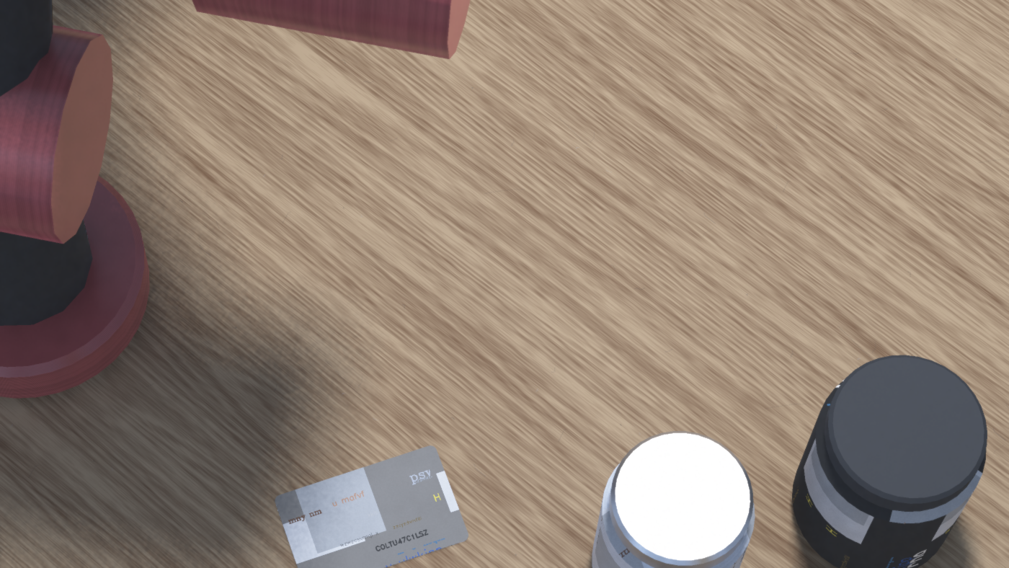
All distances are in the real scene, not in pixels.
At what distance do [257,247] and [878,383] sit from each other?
1.124 feet

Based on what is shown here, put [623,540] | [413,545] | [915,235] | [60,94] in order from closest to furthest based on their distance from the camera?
[60,94] < [623,540] < [413,545] < [915,235]

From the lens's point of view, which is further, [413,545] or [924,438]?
[413,545]

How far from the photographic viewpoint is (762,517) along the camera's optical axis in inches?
49.32

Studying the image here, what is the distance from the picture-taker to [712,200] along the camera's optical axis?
1.328m

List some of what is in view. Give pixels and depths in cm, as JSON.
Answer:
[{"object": "card", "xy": [373, 515], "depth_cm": 124.6}]

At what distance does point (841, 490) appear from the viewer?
3.826 feet

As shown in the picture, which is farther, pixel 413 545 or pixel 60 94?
pixel 413 545

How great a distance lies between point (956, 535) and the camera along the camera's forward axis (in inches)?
49.29

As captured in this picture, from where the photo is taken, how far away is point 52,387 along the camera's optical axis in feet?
4.123

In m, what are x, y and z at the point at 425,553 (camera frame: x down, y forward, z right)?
(0.135, 1.238, -0.039)

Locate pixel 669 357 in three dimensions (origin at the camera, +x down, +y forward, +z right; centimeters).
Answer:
(3.8, 128.9, 8.6)

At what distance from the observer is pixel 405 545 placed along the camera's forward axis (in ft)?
4.066

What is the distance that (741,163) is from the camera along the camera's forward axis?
133.8 cm

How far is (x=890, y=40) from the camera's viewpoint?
1.374 metres

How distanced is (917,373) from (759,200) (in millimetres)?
189

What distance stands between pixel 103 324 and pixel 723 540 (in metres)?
0.335
